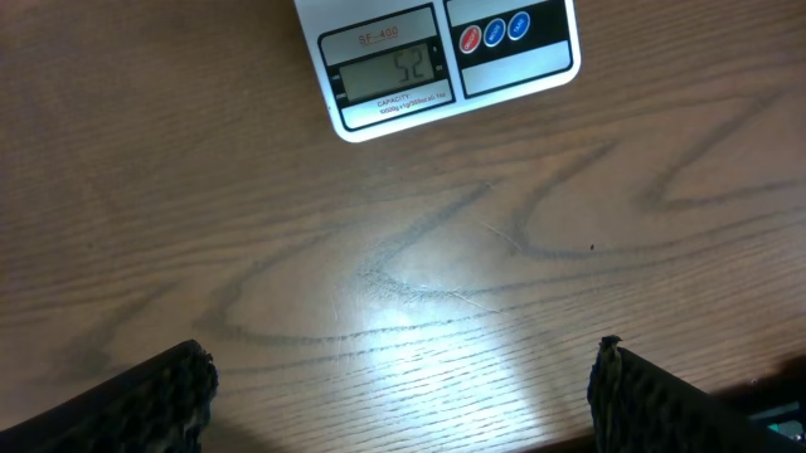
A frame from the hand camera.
To line the tool tip up with the white scale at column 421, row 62, do you move up or down in the image?
=> up
If the gripper moves 3.3 inches in the direction it points, is it still short of the white scale, or not?
=> yep
